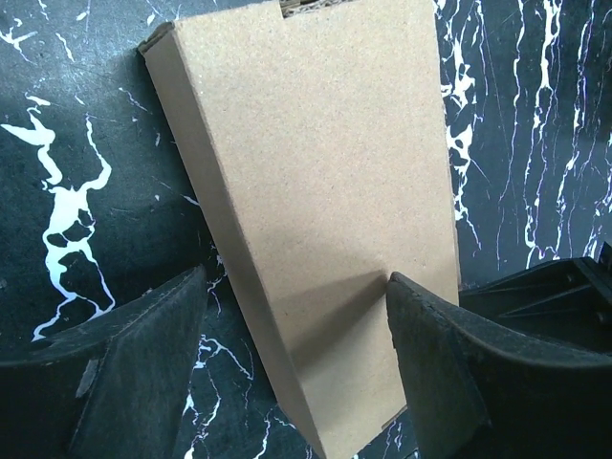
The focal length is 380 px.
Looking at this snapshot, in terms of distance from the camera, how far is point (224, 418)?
189mm

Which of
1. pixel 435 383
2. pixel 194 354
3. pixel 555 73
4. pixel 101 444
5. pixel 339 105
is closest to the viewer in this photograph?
pixel 101 444

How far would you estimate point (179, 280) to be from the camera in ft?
0.42

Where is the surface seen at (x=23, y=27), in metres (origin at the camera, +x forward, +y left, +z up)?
(0.113, 0.084, 0.062)

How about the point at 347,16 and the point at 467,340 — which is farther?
the point at 347,16

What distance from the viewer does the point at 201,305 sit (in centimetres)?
14.4

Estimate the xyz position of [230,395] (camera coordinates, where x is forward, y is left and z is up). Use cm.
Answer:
(18.8, 3.4, -8.2)

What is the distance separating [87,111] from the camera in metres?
0.13

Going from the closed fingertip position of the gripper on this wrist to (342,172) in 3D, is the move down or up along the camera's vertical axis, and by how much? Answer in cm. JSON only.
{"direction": "up", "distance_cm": 3.8}

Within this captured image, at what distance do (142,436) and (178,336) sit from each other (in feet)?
0.10

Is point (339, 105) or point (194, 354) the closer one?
point (339, 105)

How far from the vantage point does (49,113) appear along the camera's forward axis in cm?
12.1

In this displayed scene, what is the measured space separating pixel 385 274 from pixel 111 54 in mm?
127

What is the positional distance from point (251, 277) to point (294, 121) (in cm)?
5.3

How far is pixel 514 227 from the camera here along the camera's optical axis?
0.30 m

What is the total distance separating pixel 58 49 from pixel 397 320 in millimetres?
144

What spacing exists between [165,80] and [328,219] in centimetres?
6.7

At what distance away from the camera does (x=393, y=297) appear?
0.14 metres

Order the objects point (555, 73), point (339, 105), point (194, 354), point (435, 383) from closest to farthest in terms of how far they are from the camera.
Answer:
point (435, 383) < point (339, 105) < point (194, 354) < point (555, 73)

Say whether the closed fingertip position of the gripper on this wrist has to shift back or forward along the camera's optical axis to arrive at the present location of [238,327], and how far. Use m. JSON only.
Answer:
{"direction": "forward", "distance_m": 0.032}

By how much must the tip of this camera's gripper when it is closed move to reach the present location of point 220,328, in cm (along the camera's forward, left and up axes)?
(2.6, 3.5, -2.6)

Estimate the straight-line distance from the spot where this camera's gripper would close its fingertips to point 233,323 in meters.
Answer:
0.05

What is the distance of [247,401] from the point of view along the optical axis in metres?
0.20

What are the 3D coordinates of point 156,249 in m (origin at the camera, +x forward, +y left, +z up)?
(0.150, 0.057, -0.007)

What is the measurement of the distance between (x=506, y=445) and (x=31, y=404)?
79 millimetres

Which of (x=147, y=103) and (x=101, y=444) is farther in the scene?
(x=147, y=103)

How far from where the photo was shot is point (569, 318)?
194 millimetres
